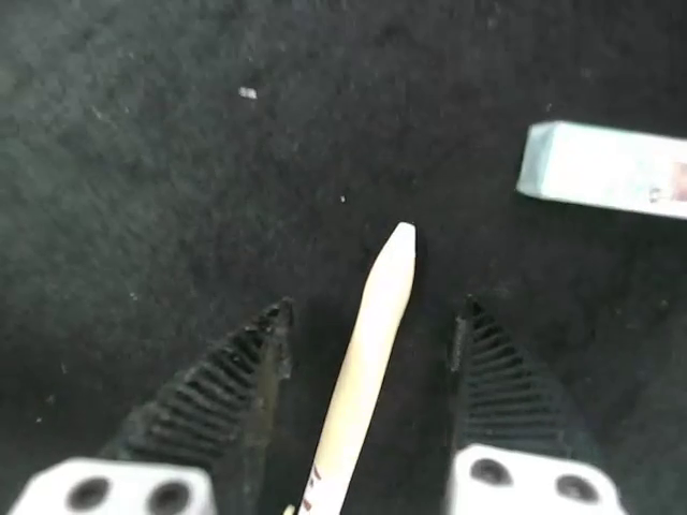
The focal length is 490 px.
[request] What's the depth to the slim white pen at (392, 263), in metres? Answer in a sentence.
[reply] The distance between the lens and the slim white pen at (392, 263) is 0.127 metres.
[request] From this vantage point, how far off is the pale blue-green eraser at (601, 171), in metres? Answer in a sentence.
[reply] Looking through the camera, the pale blue-green eraser at (601, 171) is about 0.115 metres away.
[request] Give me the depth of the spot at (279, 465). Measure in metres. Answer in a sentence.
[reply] From the lens, the spot at (279, 465) is about 0.146 metres away.
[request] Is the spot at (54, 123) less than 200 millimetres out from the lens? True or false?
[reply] True
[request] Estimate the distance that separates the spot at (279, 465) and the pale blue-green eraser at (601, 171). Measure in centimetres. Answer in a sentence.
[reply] The actual distance between the spot at (279, 465) and the pale blue-green eraser at (601, 171) is close to 11.9 centimetres.
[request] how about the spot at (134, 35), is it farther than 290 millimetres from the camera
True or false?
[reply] False
